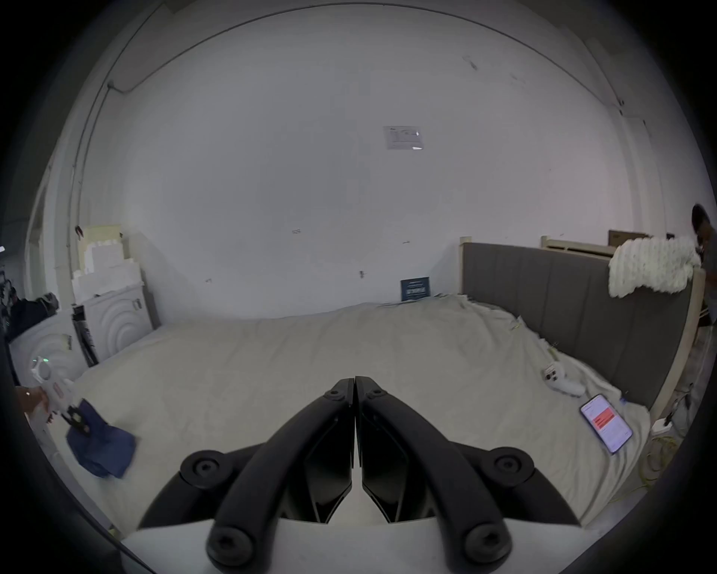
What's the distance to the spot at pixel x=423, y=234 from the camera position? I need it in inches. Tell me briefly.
That's 45.9 in.
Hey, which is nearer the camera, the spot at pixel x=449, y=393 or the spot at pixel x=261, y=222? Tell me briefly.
The spot at pixel x=449, y=393 is nearer.
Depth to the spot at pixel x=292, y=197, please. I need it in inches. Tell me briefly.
Estimated at 42.3 in.
